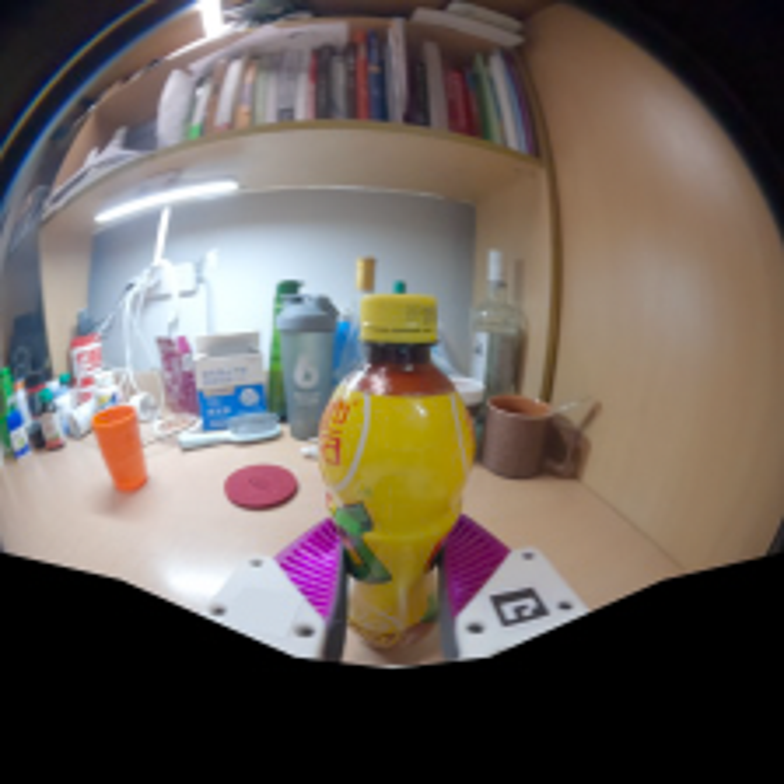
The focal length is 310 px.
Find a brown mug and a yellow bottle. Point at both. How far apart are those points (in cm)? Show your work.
Brown mug: pixel (523, 435), depth: about 36.1 cm
Yellow bottle: pixel (397, 467), depth: about 8.2 cm
Gap across the image: about 16.7 cm
Depth gap = 36.1 - 8.2 = 27.9 cm
Total distance = sqrt(gap across the image^2 + depth gap^2) = sqrt(16.7^2 + 27.9^2) = 32.5 cm
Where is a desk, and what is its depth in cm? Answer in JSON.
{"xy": [159, 533], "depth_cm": 20.9}
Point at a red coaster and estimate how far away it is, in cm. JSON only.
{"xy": [260, 488], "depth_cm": 31.9}
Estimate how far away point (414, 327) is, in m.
0.089
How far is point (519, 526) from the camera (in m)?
0.281
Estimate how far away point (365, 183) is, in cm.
50.6
